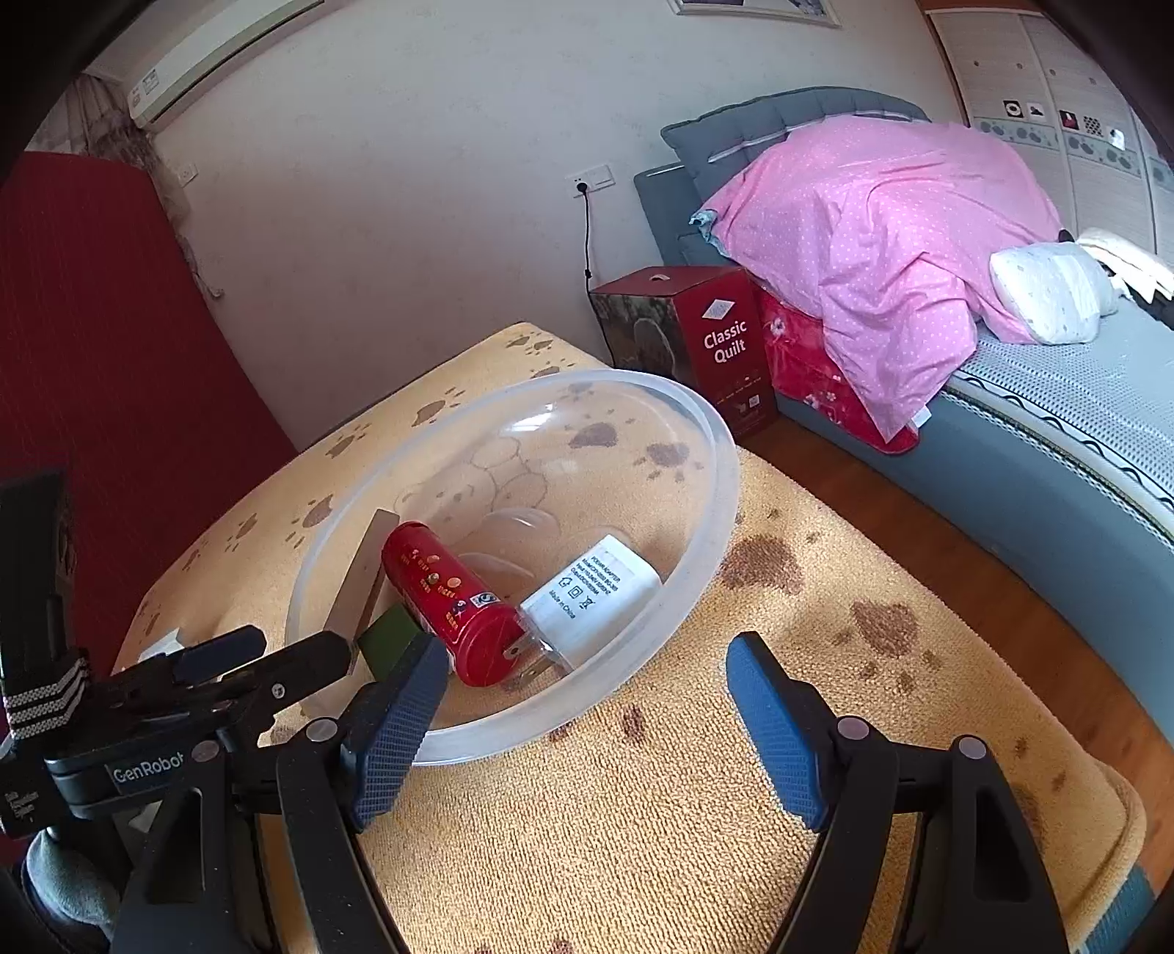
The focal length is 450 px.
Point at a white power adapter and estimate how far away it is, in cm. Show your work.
Position in the image: (588, 595)
Endpoints: (539, 644), (644, 560)
Span in pixels = sqrt((644 - 539)^2 + (644 - 560)^2) = 134 px
Real span ≈ 4.5 cm
Depth = focal length * real span / span in pixels = 450 * 4.5 / 134 = 15.1 cm
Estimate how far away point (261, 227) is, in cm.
98.8
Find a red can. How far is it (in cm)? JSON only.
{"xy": [452, 595], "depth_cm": 15.8}
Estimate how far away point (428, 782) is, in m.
0.14
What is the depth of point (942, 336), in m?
0.64
